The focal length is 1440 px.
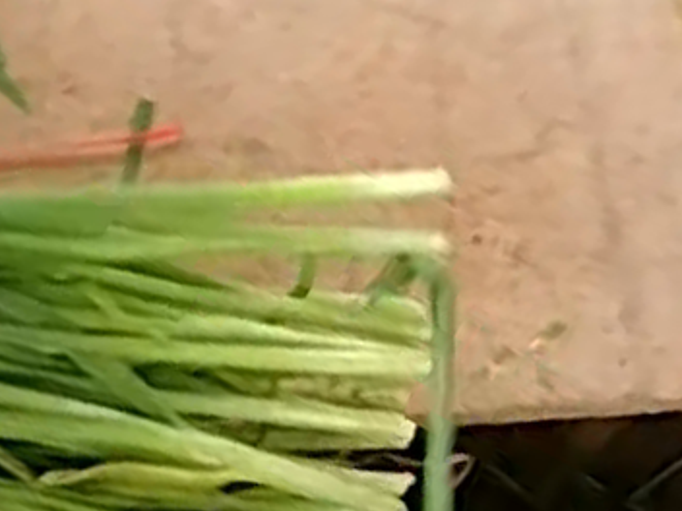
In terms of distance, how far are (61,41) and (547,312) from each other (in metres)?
0.213

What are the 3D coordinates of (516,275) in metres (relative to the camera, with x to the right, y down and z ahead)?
(0.064, 0.007, 0.525)

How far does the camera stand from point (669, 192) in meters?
0.538

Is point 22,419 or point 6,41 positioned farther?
point 6,41

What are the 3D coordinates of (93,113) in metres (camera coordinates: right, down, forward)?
(-0.092, -0.053, 0.538)

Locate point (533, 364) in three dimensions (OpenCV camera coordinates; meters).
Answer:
(0.068, 0.039, 0.509)

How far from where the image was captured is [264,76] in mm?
550

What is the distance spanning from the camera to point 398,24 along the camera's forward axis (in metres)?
0.571

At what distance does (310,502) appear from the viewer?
328 mm

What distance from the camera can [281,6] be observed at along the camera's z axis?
56.6 centimetres

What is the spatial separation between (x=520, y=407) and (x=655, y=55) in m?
0.163

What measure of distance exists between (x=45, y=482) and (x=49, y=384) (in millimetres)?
23

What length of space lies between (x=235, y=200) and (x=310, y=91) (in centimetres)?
22.2

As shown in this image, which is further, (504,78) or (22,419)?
(504,78)

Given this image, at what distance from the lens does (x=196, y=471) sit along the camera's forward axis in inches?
12.97

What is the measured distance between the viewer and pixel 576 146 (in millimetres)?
550

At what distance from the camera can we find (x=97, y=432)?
328 mm

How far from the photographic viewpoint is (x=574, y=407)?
50.3cm

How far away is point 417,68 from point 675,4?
111 millimetres

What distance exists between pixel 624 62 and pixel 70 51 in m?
0.216
